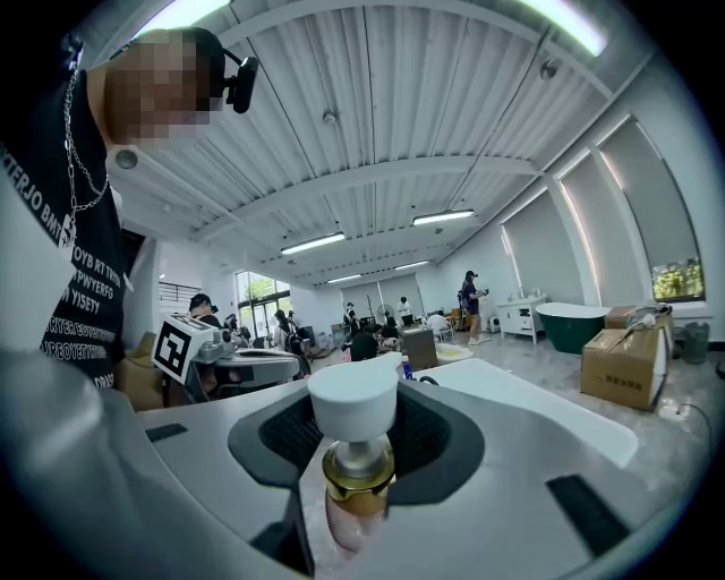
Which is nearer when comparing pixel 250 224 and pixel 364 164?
pixel 364 164

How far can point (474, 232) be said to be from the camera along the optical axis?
4021 millimetres

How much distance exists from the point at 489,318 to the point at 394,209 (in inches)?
151.63

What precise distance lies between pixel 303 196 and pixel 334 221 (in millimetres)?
1087

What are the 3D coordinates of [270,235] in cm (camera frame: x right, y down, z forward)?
(-162.3, -107.7, 282.7)

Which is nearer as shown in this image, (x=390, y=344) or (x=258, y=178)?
(x=258, y=178)

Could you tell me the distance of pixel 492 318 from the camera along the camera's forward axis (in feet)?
12.535

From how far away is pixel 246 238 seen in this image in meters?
2.697

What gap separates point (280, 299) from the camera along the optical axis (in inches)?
221.76

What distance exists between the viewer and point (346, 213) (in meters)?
2.754

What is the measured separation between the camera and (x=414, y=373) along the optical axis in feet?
4.853

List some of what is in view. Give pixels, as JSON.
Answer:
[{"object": "bottle", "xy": [356, 475]}]

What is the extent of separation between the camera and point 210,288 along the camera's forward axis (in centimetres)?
224.2

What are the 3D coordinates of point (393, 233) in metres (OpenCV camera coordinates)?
(0.807, -1.393, 3.795)

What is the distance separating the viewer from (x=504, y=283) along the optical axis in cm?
344.0

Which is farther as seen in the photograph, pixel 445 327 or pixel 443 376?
pixel 445 327

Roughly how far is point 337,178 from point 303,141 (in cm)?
59.6

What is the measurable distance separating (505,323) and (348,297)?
4.389 m
